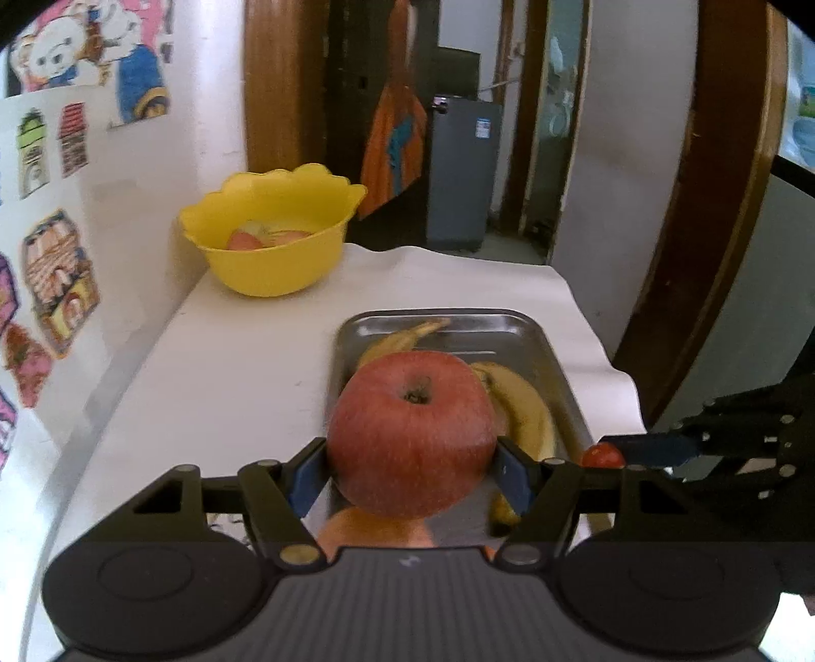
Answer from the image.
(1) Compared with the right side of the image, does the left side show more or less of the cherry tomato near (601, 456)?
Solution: Less
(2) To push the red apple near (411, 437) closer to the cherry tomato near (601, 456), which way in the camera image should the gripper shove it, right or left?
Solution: Right
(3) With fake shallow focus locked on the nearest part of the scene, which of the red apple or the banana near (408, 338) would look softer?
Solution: The banana
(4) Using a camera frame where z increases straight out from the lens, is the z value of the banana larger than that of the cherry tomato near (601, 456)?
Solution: Yes
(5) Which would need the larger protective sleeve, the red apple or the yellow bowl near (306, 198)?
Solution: The yellow bowl
